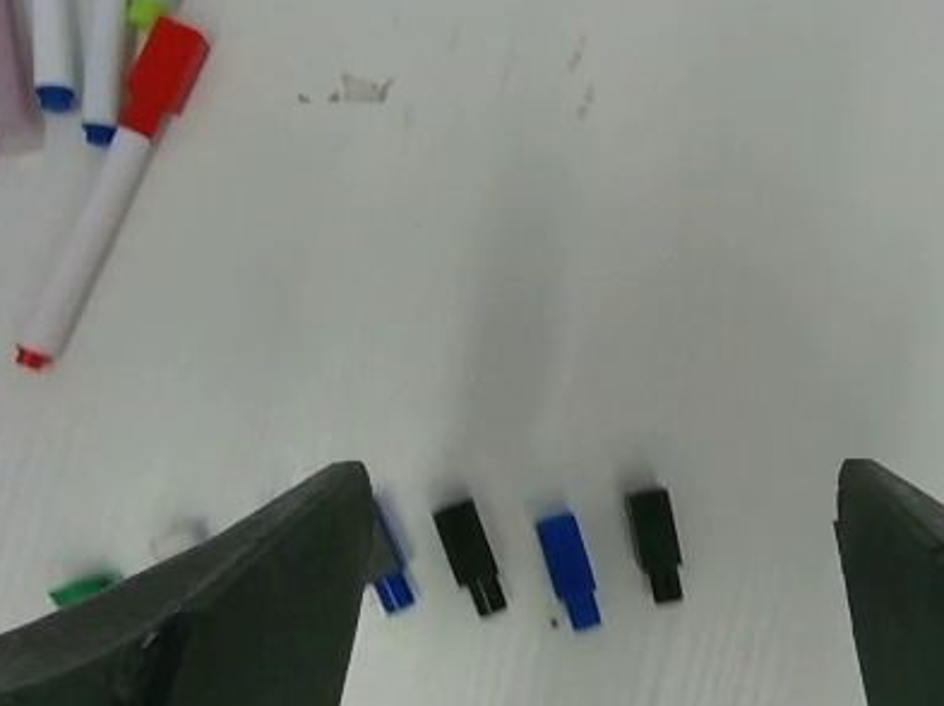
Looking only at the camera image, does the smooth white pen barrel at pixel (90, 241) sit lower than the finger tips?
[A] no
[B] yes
A
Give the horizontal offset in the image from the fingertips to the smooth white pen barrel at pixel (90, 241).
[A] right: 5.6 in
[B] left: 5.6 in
B
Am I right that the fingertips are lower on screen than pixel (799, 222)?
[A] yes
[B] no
A
